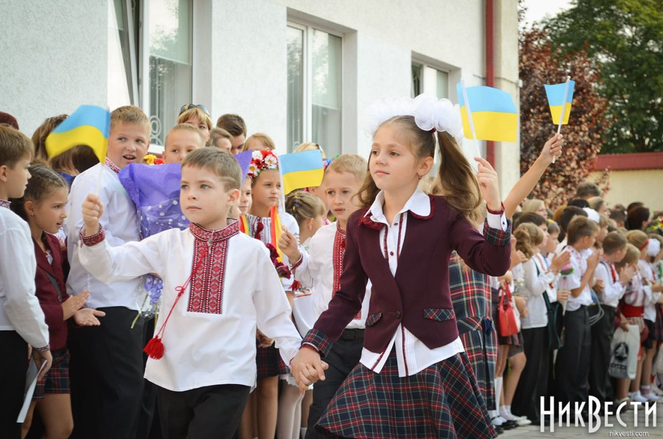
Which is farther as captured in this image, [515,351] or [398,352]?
[515,351]

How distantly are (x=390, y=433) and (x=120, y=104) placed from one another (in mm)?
5118

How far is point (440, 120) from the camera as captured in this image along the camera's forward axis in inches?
150

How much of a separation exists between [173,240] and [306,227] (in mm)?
2503

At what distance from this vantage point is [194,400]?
4.01m

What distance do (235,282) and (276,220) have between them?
177 centimetres

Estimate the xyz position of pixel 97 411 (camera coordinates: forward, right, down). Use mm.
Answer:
(4727, -1291, 1060)

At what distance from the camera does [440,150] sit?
3914 millimetres

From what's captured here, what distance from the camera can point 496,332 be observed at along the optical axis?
23.2 feet

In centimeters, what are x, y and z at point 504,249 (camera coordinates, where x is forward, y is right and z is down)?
(330, 67, 11)

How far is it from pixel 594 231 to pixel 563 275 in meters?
0.61

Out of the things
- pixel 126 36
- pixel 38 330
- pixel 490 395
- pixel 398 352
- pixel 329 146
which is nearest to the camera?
pixel 398 352

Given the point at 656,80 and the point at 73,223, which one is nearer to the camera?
the point at 73,223

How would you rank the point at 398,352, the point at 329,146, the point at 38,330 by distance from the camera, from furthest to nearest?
the point at 329,146
the point at 38,330
the point at 398,352

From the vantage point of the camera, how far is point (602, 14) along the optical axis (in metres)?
38.8

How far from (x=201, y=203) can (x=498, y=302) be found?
4161mm

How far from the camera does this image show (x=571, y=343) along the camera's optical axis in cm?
883

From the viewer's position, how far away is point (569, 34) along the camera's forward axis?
126ft

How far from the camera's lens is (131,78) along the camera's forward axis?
26.1 feet

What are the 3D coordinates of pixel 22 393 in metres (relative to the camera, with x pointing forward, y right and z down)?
(4.23, -1.53, 0.86)

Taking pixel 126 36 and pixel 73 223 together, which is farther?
pixel 126 36

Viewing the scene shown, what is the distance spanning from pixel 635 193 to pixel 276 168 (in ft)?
69.3

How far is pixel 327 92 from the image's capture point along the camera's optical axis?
10914 mm
